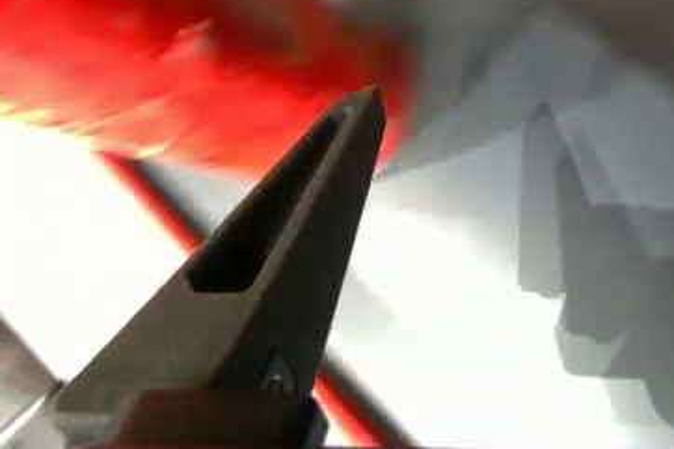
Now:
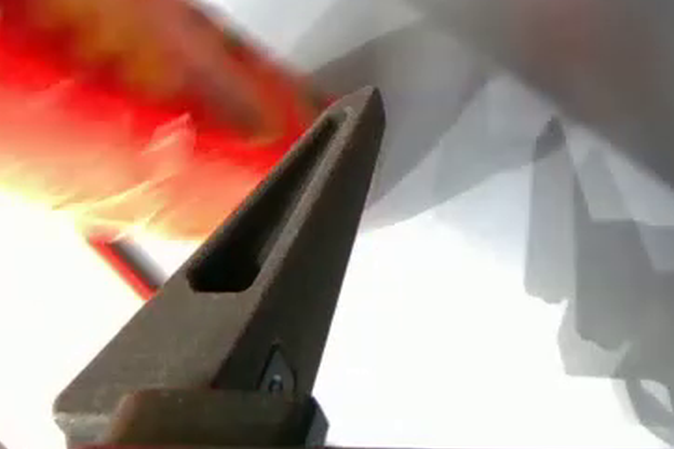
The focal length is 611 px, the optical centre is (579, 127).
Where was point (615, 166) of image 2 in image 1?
[668, 122]
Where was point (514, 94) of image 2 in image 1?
[559, 32]
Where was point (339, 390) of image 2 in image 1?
[358, 332]
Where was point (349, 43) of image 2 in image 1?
out of view
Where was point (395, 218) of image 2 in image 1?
[427, 158]
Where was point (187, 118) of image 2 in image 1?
[206, 20]
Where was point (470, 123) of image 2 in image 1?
[513, 63]
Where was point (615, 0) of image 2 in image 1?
out of view
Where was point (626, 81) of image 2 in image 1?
out of view
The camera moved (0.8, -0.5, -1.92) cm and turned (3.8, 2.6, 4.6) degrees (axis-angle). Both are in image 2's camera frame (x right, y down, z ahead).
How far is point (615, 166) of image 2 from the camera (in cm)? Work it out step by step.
Same point in image 1: (668, 122)
Lens distortion: small
With the camera's turn undone = (668, 122) rotated by (-3.8, -2.6, -4.6) degrees = (641, 156)
Disparity in x = 641 - 615 = 26 px
Pixels from centre = 641 - 579 = 62 px
Depth = (focal length · move right - pixels from centre · move ahead) / disparity = (611 · 0.8 - 62 · (-1.92)) / 26 = (488.8 - (-119.04)) / 26 = 607.84 / 26 = 23.4 cm
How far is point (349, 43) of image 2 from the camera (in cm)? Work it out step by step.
Same point in image 1: out of view, so can't triangulate
Estimated depth ≈ 26.4 cm
